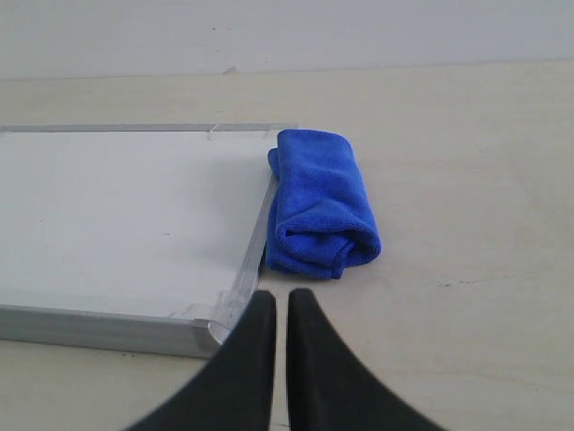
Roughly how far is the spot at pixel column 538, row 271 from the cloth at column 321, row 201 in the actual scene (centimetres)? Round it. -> My estimate is 16 cm.
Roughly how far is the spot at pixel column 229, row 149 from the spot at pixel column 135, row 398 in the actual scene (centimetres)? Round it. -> My estimate is 29 cm.
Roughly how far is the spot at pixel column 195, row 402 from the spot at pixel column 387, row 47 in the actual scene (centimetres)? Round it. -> My estimate is 63 cm.
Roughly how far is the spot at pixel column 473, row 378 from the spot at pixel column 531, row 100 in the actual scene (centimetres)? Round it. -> My estimate is 38 cm.
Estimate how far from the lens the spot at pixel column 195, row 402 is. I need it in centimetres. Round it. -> 8 cm.
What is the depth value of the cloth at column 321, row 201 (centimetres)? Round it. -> It's roughly 37 cm from the lens.
